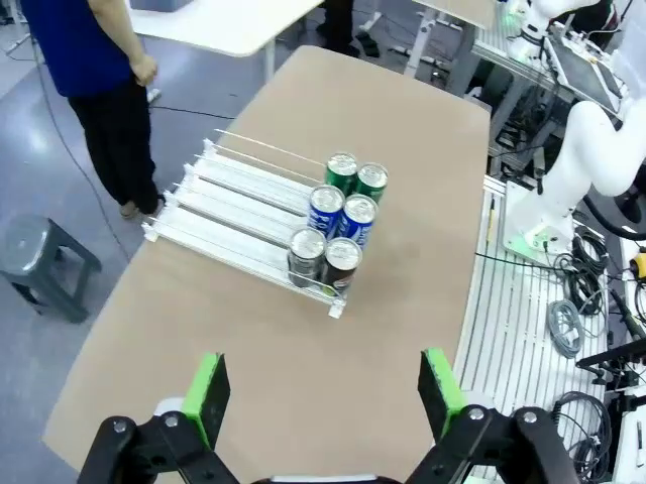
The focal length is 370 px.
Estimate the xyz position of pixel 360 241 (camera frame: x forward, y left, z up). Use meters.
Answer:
(0.583, -0.059, 0.005)

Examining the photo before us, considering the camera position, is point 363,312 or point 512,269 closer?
point 363,312

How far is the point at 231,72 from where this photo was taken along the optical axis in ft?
7.342

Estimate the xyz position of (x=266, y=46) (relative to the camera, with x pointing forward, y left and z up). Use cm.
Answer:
(119.7, 21.1, 73.1)

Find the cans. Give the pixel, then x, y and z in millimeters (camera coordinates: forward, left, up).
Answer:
[334, 213], at (533, -15, 46)

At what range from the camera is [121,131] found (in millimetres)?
1082

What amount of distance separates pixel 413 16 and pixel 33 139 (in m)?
3.439

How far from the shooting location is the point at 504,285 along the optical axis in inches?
32.68

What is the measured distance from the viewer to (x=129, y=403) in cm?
48.5

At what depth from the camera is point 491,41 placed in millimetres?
1517

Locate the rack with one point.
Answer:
(233,197)

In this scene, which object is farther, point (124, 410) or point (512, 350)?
point (512, 350)

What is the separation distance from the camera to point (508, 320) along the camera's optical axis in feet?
2.572

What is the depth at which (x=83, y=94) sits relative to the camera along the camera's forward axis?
2.889ft

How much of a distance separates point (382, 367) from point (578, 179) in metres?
0.618

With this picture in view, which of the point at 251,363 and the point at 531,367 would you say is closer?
the point at 251,363

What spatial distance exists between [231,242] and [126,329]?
0.243 m

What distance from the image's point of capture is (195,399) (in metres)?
0.107

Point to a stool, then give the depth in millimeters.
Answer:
[40, 266], 1053 millimeters

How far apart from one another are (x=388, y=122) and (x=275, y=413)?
0.692 m
